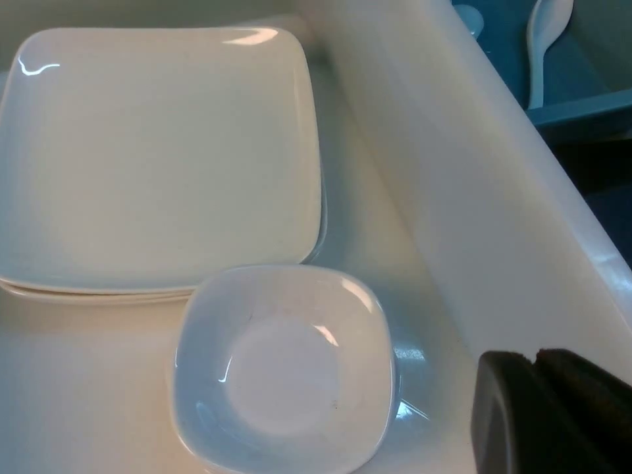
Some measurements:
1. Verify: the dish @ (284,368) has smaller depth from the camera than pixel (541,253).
no
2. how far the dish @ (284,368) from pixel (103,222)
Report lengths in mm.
about 173 mm
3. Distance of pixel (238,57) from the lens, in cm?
about 50.1 cm
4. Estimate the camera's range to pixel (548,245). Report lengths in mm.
about 311 mm
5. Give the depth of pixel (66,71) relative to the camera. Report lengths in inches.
about 19.1 in
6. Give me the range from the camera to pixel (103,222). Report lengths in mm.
about 426 mm
